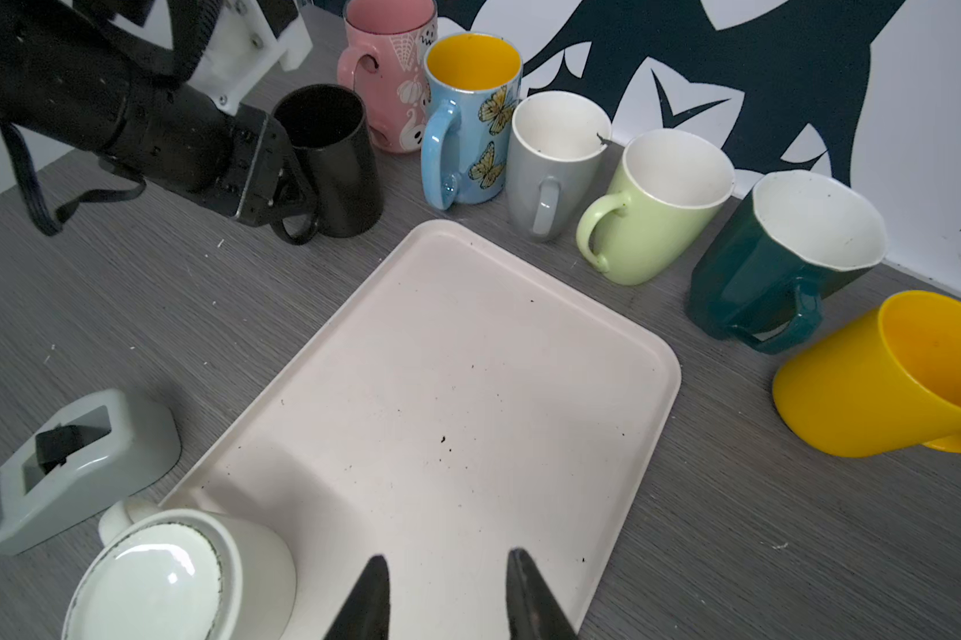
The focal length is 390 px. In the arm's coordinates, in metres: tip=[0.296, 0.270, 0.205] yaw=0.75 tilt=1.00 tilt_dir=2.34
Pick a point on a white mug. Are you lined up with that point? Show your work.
White mug: pixel (163, 594)
Where the gripper would land if lowered straight down: (464, 582)
Offset right in the image: about -0.143 m
Offset up in the image: about -0.008 m
Image right, in the arm's axes = (cos(yaw), sin(yaw)) = (cos(0.75), sin(0.75)) = (0.732, 0.682)
Image up, in the arm's axes = (-sin(yaw), cos(yaw)) = (-0.682, 0.732)
Move = offset right * image right + offset up * image up = -0.143 * (0.732, 0.682) + (-0.008) * (-0.682, 0.732) = (-0.099, -0.103) m
New position = tip + move = (0.296, 0.270) + (-0.099, -0.103) = (0.197, 0.167) m
Length of the move = sqrt((-0.099)^2 + (-0.103)^2) = 0.143 m
Lined up (within 0.02 m)? 0.143 >= 0.02, so no
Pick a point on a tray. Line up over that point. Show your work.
Tray: pixel (461, 355)
Where the gripper would land if lowered straight down: (464, 582)
Offset right in the image: about -0.003 m
Offset up in the image: about 0.158 m
Image right, in the arm's axes = (cos(yaw), sin(yaw)) = (cos(0.75), sin(0.75)) = (0.732, 0.682)
Image up, in the arm's axes = (-sin(yaw), cos(yaw)) = (-0.682, 0.732)
Move = offset right * image right + offset up * image up = -0.003 * (0.732, 0.682) + 0.158 * (-0.682, 0.732) = (-0.110, 0.114) m
New position = tip + move = (0.296, 0.270) + (-0.110, 0.114) = (0.186, 0.384) m
Length of the move = sqrt((-0.110)^2 + 0.114^2) = 0.158 m
Lined up before moving (within 0.02 m)? 0.158 >= 0.02, so no
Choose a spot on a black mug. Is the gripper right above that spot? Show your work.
Black mug: pixel (336, 165)
Where the gripper would land if lowered straight down: (464, 582)
Offset right in the image: about -0.105 m
Offset up in the image: about 0.279 m
Image right, in the arm's axes = (cos(yaw), sin(yaw)) = (cos(0.75), sin(0.75)) = (0.732, 0.682)
Image up, in the arm's axes = (-sin(yaw), cos(yaw)) = (-0.682, 0.732)
Move = offset right * image right + offset up * image up = -0.105 * (0.732, 0.682) + 0.279 * (-0.682, 0.732) = (-0.267, 0.133) m
New position = tip + move = (0.296, 0.270) + (-0.267, 0.133) = (0.029, 0.403) m
Length of the move = sqrt((-0.267)^2 + 0.133^2) = 0.298 m
Lined up (within 0.02 m)? 0.298 >= 0.02, so no
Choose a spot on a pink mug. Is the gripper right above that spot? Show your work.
Pink mug: pixel (387, 57)
Where the gripper would land if lowered straight down: (464, 582)
Offset right in the image: about -0.068 m
Offset up in the image: about 0.380 m
Image right, in the arm's axes = (cos(yaw), sin(yaw)) = (cos(0.75), sin(0.75)) = (0.732, 0.682)
Image up, in the arm's axes = (-sin(yaw), cos(yaw)) = (-0.682, 0.732)
Move = offset right * image right + offset up * image up = -0.068 * (0.732, 0.682) + 0.380 * (-0.682, 0.732) = (-0.309, 0.232) m
New position = tip + move = (0.296, 0.270) + (-0.309, 0.232) = (-0.013, 0.502) m
Length of the move = sqrt((-0.309)^2 + 0.232^2) = 0.386 m
Lined up (within 0.02 m)? 0.386 >= 0.02, so no
